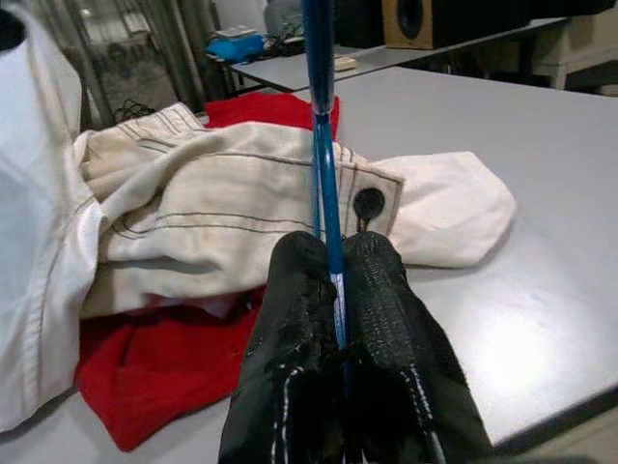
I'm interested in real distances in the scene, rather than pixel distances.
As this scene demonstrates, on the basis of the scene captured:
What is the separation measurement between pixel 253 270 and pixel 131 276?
0.07 meters

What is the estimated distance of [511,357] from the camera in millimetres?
181

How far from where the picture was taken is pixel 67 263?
181 mm

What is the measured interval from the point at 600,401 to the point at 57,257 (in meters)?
0.25

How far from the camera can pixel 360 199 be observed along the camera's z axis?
0.693 feet

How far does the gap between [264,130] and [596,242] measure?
218 millimetres

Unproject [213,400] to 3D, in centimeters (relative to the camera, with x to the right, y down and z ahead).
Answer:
(-4.4, 7.9, 17.6)

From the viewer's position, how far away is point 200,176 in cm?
20.7

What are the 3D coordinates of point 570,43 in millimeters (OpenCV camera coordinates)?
(609, -427, 912)

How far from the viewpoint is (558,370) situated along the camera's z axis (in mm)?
173

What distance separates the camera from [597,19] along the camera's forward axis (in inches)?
35.15

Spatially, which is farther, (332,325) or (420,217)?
(420,217)

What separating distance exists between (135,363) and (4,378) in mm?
55

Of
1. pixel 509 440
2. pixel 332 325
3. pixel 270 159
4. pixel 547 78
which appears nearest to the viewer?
pixel 332 325

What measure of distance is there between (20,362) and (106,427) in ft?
0.18

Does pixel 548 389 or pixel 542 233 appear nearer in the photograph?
pixel 548 389

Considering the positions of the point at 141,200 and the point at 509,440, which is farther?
the point at 141,200

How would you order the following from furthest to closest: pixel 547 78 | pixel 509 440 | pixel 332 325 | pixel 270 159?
1. pixel 547 78
2. pixel 270 159
3. pixel 509 440
4. pixel 332 325

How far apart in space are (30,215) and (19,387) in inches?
3.12

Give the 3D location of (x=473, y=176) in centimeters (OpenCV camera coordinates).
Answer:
(13.2, -4.1, 31.6)

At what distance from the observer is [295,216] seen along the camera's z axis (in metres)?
0.21

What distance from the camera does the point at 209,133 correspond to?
0.696ft

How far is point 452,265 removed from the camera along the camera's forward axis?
23.4 centimetres
